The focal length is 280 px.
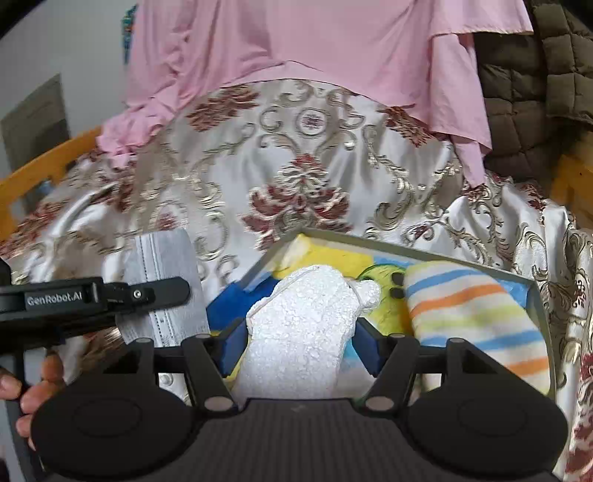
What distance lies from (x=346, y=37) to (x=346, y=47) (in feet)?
0.12

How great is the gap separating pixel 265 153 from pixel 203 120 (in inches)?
6.89

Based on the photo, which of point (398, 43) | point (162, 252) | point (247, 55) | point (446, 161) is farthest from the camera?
point (247, 55)

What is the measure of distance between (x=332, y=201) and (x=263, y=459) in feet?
1.29

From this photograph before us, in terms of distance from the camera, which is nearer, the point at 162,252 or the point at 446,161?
the point at 162,252

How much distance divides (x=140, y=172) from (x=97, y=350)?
0.35 meters

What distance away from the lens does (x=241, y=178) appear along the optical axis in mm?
415

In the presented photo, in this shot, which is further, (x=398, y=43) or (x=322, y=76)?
(x=398, y=43)

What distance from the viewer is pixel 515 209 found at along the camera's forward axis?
13.69 inches

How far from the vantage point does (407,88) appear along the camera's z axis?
2.065 feet

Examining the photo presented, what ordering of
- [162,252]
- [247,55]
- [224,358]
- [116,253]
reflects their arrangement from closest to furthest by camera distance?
[224,358] → [162,252] → [116,253] → [247,55]

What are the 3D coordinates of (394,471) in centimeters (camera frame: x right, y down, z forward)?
(1.7, 3.7, 3.5)

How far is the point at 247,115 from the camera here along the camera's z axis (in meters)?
0.46

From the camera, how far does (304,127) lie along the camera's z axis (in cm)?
43.9

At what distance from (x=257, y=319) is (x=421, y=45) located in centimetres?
81.7

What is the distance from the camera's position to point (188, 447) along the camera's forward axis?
4.0cm

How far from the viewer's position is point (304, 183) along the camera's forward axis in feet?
1.36

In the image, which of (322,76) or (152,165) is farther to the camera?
(322,76)

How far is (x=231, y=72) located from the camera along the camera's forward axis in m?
0.73

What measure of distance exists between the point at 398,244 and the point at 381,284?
0.06 meters

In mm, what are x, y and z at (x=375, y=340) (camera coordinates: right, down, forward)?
(30, 32, 103)

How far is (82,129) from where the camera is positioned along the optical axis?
927 mm

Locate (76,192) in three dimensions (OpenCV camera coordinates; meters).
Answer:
(-0.401, -0.119, 0.363)
